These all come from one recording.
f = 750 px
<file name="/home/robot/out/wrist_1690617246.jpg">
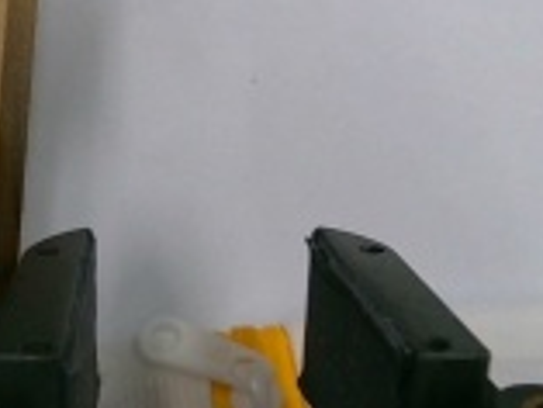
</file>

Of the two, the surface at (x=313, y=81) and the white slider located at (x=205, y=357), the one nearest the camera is the white slider located at (x=205, y=357).
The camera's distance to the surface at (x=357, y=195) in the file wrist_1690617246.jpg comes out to fifteen centimetres.
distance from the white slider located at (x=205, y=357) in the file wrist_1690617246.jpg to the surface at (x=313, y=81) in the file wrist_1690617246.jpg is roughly seven centimetres
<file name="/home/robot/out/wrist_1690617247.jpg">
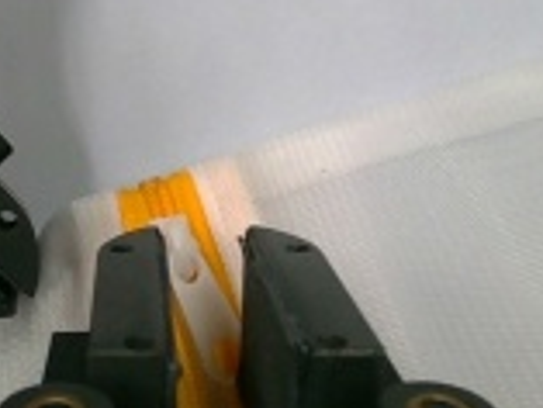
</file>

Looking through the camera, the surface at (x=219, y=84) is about fifteen centimetres away.
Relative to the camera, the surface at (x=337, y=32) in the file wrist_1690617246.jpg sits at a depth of seventeen centimetres.
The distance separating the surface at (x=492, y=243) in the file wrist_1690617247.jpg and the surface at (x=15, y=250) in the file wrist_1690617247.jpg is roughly seven centimetres.
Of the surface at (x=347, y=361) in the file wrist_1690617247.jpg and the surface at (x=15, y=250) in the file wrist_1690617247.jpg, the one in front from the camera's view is the surface at (x=347, y=361) in the file wrist_1690617247.jpg.
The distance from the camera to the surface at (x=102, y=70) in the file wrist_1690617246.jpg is sixteen centimetres.
